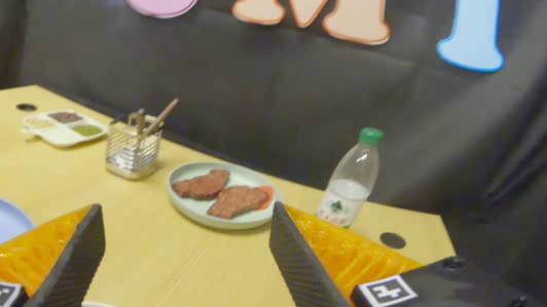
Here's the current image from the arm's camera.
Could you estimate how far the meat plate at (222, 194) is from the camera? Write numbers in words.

Fifty-eight centimetres.

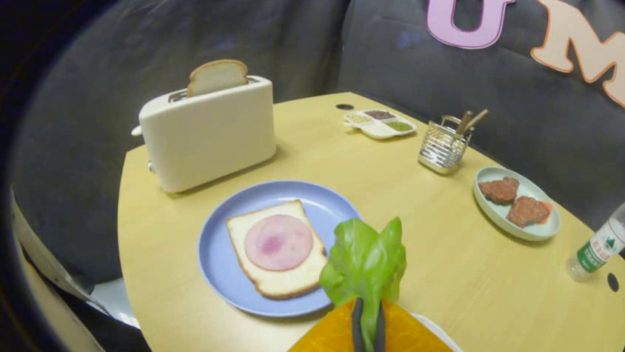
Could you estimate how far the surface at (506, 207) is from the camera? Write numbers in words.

Thirty-four centimetres.

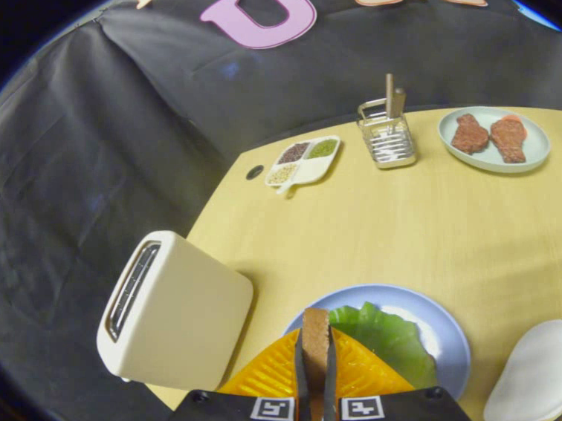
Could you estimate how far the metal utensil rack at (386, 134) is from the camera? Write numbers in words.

Thirty-four centimetres.

